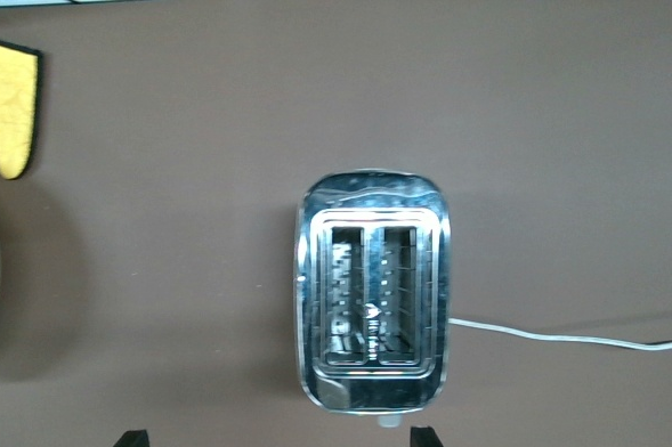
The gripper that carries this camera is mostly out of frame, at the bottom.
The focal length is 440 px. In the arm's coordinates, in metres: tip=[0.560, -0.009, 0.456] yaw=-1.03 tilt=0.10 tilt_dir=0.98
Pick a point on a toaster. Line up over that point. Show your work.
Toaster: pixel (373, 291)
Spot straight below the gripper: (308, 326)
Gap right in the picture ≈ 0.066 m
Gap up in the picture ≈ 0.035 m
Picture right, in the arm's axes = (cos(yaw), sin(yaw)) = (cos(-1.03), sin(-1.03)) = (0.515, -0.857)
Picture up, in the arm's axes = (-sin(yaw), cos(yaw)) = (0.857, 0.515)
Move = gap right * picture right + gap up * picture up = 0.066 * (0.515, -0.857) + 0.035 * (0.857, 0.515) = (0.064, -0.039) m
Goal = tip + move = (0.560, -0.009) + (0.064, -0.039) = (0.624, -0.048) m
Length of the move = sqrt(0.064^2 + (-0.039)^2) = 0.075 m
Already lined up (within 0.02 m)? 0.075 >= 0.02, so no
